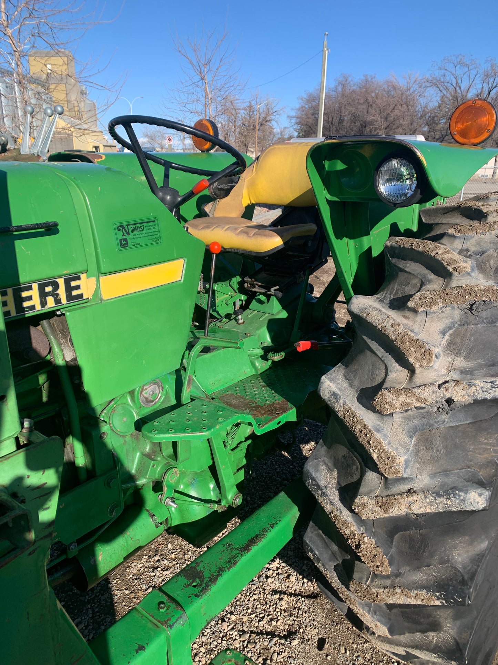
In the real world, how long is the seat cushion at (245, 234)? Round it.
Roughly 46 centimeters at its longest.
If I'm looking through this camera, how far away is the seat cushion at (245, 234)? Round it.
It's about 219 centimeters away.
